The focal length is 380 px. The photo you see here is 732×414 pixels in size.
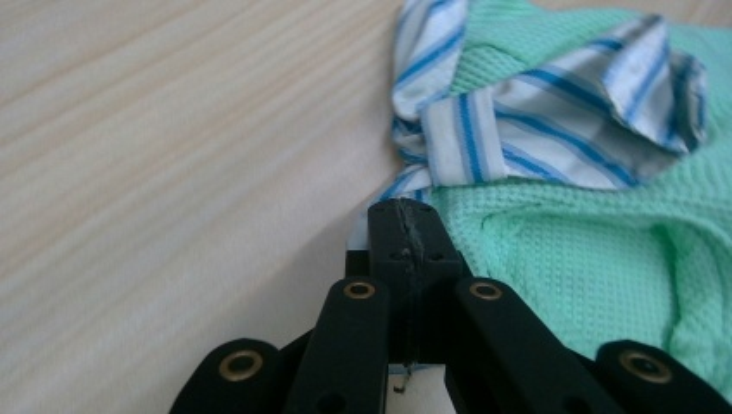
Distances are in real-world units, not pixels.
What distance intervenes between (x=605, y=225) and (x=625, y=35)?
0.066 m

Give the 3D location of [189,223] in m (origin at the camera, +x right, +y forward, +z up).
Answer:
(-0.055, 0.116, -0.005)

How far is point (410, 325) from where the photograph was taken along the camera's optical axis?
7.8 centimetres

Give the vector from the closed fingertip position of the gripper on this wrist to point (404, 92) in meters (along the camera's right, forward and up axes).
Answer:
(0.002, 0.000, 0.042)

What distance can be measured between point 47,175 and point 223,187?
55 millimetres

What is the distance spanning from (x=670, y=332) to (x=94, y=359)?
15.3cm

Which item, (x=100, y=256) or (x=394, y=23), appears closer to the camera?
(x=100, y=256)

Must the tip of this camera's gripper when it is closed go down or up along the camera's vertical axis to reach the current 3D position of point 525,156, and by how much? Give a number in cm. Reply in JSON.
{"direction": "up", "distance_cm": 2.2}

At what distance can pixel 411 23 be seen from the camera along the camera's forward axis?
0.460 feet

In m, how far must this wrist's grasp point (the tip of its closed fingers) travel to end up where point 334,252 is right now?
0.021

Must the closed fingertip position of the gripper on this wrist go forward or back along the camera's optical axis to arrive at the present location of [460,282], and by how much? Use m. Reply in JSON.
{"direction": "back", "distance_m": 0.038}

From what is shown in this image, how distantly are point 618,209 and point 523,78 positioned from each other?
0.046 meters

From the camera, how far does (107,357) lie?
0.101 meters

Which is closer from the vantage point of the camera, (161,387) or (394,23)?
(161,387)

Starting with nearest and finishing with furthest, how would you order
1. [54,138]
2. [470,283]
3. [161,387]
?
[470,283]
[161,387]
[54,138]

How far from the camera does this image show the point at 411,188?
0.102 m

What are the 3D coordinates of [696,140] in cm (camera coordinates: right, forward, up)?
(9.8, 11.0, 2.0)

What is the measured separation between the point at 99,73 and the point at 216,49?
41 millimetres

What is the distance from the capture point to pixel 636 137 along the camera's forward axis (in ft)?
0.364

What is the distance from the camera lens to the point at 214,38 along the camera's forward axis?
0.464 ft

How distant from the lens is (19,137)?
0.121m

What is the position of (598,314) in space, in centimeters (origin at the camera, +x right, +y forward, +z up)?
(6.0, 9.6, -2.8)

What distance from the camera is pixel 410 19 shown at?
0.142m

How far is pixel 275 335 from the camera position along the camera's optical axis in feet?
0.349

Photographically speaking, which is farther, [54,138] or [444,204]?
[54,138]

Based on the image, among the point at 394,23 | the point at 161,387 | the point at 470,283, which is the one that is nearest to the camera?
the point at 470,283

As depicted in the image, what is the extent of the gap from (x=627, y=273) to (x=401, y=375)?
68mm
